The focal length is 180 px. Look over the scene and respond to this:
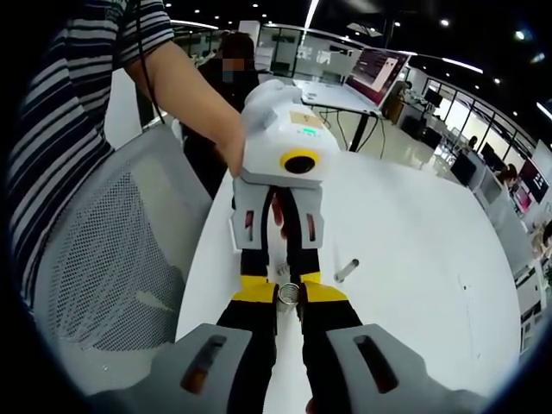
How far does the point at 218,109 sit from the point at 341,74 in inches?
210.40

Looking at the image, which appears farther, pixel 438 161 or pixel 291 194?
pixel 438 161

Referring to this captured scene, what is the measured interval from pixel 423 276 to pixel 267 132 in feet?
1.253

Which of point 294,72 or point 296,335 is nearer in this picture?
point 296,335

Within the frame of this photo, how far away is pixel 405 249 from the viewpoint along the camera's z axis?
310 mm

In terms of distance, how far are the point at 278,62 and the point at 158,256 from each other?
5.532 meters

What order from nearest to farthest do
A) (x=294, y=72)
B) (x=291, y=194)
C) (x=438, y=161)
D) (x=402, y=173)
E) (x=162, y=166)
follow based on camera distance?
1. (x=291, y=194)
2. (x=162, y=166)
3. (x=402, y=173)
4. (x=438, y=161)
5. (x=294, y=72)

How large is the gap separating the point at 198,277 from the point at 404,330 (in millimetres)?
334

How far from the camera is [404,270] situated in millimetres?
275

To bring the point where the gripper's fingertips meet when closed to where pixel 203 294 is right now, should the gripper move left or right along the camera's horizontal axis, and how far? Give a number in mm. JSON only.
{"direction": "left", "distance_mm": 113}

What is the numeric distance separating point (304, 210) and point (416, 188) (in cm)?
52.1

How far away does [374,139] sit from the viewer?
9.322ft

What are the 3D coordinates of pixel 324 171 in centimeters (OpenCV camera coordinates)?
(3.3, -2.6, 14.3)

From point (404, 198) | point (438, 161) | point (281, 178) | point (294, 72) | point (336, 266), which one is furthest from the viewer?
point (294, 72)

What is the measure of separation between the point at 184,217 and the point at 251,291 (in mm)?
220

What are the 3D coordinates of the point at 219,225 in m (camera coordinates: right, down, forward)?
(-0.109, 0.036, 0.295)

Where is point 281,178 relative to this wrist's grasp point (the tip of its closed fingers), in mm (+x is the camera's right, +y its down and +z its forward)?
(-6, -82, 24)

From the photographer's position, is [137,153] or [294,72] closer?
[137,153]

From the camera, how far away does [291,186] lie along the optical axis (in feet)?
0.546

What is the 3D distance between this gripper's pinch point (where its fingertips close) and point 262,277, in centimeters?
2.6

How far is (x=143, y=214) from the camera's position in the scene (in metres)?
0.190

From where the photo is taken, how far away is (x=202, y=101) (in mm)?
179

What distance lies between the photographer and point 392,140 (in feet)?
10.130

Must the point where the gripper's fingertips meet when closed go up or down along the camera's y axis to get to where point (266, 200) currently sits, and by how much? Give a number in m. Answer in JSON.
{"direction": "up", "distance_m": 0.065}

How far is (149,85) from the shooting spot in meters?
0.161

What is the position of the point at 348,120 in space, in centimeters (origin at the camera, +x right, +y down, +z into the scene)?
(124.6, -162.2, 313.0)

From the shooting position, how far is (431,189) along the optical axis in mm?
504
